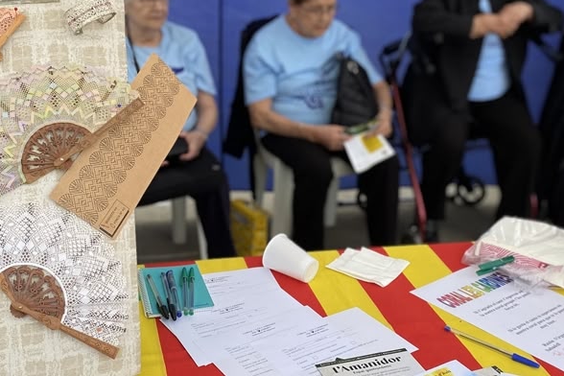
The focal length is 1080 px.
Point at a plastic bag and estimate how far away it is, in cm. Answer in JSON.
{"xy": [535, 252], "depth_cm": 194.8}
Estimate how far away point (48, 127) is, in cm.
152.1
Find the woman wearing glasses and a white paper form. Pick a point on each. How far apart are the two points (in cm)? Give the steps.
Woman wearing glasses: pixel (196, 78), depth ≈ 324.4 cm
White paper form: pixel (227, 318), depth ≈ 172.1 cm
Offset across the image ≈ 55.9 cm
Depth offset = 324.4 − 172.1 = 152.3 cm
Straight-line distance = √(offset across the image² + depth offset²) = √(55.9² + 152.3²) = 162.2 cm
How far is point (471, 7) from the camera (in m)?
3.55
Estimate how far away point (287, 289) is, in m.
1.83
